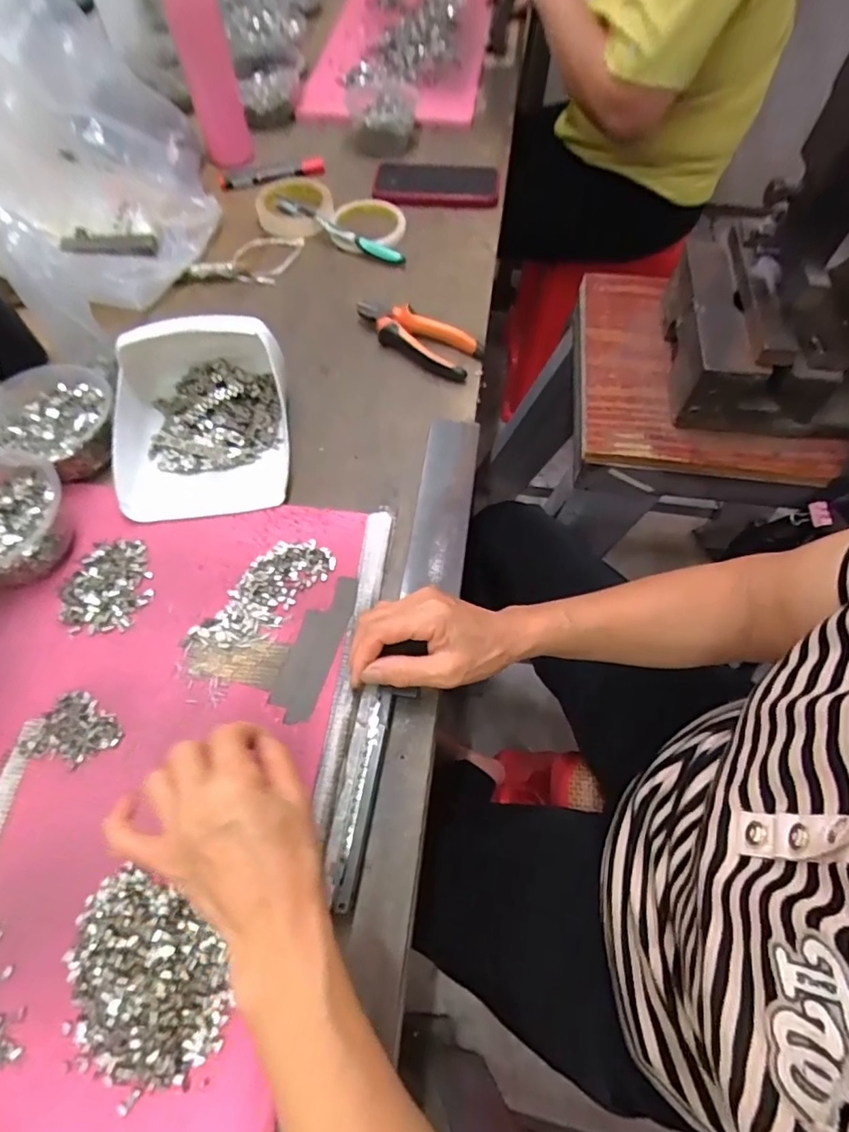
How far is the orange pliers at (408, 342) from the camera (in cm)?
58.9
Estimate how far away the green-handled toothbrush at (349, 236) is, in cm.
67.1
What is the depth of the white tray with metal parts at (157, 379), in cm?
49.2
